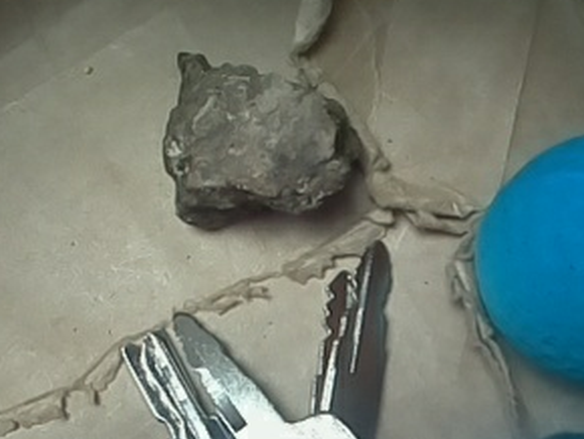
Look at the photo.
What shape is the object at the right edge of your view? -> It looks round, like a ball, though part of it is out of view.
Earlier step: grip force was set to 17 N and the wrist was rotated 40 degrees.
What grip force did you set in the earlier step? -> 17 N
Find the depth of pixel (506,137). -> 0.135 m
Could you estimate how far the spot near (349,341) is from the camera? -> 0.125 m
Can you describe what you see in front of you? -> A rough grey lump that looks like a rock rests on a beige, creased surface with raised, crinkled seams. Metal pieces that look like keys spread up from the bottom edge. A smooth, rounded blue object is partly in view on the right.
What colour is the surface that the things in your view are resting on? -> The surface is beige.
